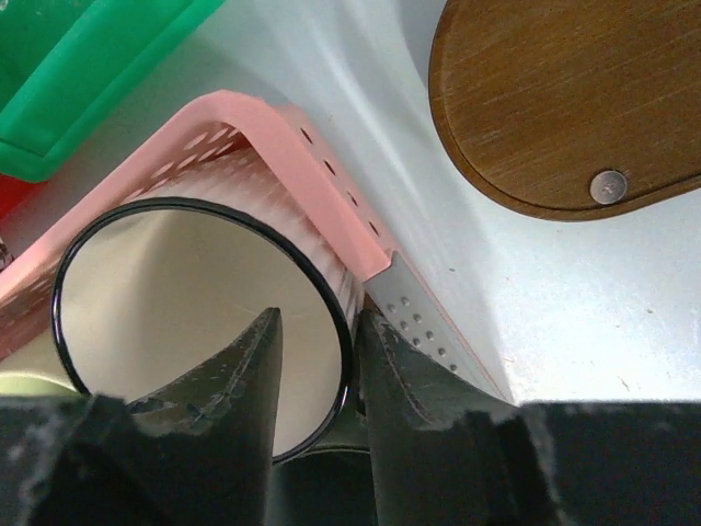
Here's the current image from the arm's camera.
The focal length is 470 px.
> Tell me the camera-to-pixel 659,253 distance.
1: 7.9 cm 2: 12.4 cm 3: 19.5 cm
3
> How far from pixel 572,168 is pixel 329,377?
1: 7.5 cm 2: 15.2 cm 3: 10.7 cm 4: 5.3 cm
3
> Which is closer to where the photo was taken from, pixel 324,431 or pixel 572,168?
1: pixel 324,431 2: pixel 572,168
1
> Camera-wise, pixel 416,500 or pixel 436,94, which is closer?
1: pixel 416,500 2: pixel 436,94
1
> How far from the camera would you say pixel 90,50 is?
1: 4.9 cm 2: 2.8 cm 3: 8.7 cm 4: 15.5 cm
4
